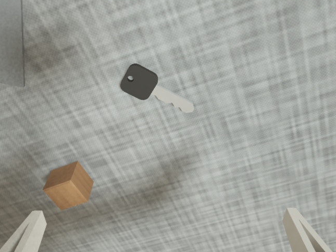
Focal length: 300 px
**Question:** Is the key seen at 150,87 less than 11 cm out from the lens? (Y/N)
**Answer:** N

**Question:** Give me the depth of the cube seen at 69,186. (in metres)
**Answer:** 0.207 m

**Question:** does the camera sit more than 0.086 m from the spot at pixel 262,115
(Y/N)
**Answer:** Y

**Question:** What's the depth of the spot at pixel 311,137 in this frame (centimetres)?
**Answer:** 21.3 cm

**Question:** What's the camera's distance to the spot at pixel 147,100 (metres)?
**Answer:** 0.197 m

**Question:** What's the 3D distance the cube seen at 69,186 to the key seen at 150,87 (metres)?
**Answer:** 0.087 m

